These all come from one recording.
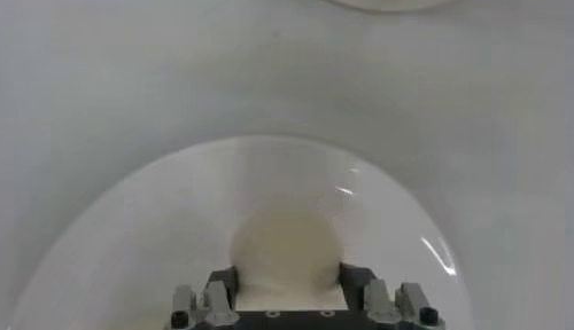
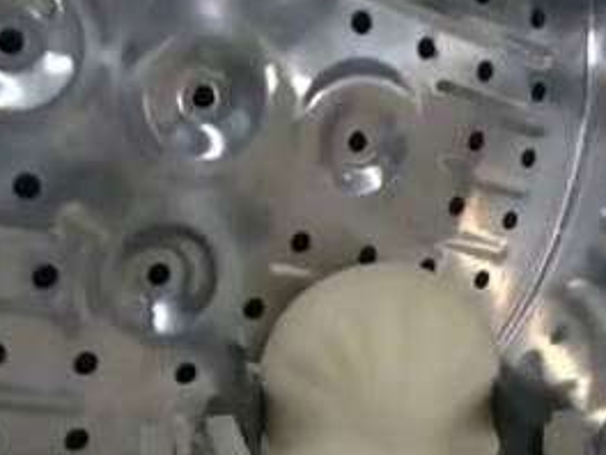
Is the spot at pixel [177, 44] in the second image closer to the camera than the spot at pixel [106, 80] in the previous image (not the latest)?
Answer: Yes.
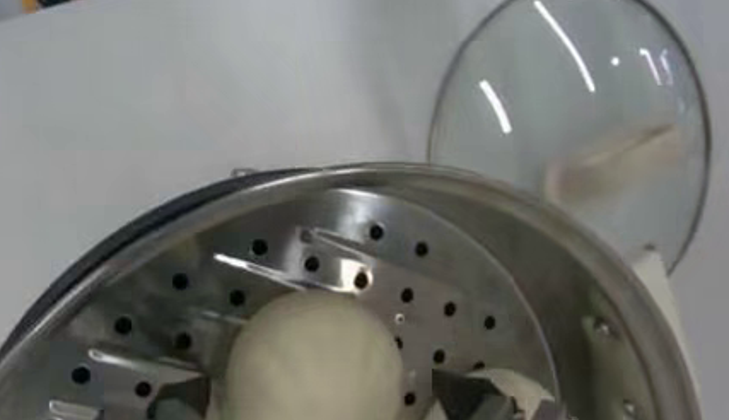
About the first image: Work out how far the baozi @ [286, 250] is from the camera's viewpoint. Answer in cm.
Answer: 23.3
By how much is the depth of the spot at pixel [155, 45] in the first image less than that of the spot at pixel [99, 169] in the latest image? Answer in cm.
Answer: 8.8
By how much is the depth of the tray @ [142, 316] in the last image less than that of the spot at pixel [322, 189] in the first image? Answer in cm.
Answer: 5.2
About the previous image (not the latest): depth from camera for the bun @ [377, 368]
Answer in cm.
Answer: 23.0
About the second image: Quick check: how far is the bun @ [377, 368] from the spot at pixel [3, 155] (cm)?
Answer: 12.1
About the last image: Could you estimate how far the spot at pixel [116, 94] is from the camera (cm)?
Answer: 34.8
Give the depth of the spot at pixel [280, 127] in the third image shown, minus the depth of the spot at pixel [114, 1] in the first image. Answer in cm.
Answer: 14.3
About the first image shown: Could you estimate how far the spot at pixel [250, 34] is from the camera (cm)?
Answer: 27.3
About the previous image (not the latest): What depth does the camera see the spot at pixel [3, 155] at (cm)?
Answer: 19.4
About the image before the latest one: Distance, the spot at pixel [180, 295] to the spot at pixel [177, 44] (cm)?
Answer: 7.1
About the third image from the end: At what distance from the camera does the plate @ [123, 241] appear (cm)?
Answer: 22.6
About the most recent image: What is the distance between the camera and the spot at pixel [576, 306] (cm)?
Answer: 26.7
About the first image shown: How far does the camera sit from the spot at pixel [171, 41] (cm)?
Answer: 25.7
